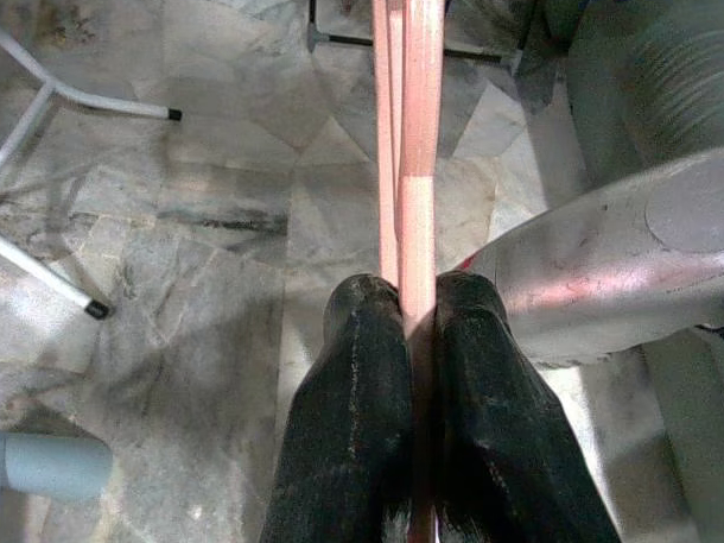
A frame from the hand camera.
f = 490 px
The depth of the spot at (82, 364) is 77.4 centimetres.
The estimated depth of the spot at (300, 118) from the camera is 110.0 centimetres.
The spot at (452, 151) has a depth from the camera of 111.9 centimetres.
The spot at (96, 316) lies at roughly 80.2 centimetres from the camera.
The distance separating the spot at (191, 46) and the spot at (452, 151) is roughly 69.6 centimetres.
Of the spot at (191, 46) and the spot at (113, 271), the one nearer the lens is the spot at (113, 271).
Relative to the camera, the spot at (647, 113) sits at a depth of 77.2 centimetres.
